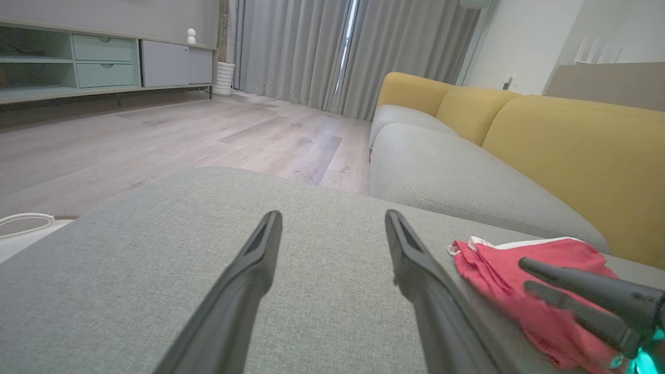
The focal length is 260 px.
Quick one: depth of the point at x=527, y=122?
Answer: Approx. 118 centimeters.
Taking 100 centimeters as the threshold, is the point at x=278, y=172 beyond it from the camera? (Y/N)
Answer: Y.
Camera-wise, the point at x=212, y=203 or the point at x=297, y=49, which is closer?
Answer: The point at x=212, y=203.
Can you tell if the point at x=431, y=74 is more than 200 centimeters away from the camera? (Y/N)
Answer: Y.
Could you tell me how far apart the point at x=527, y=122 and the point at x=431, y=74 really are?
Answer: Approx. 237 centimeters.
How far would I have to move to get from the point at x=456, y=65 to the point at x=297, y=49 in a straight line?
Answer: Approx. 199 centimeters.
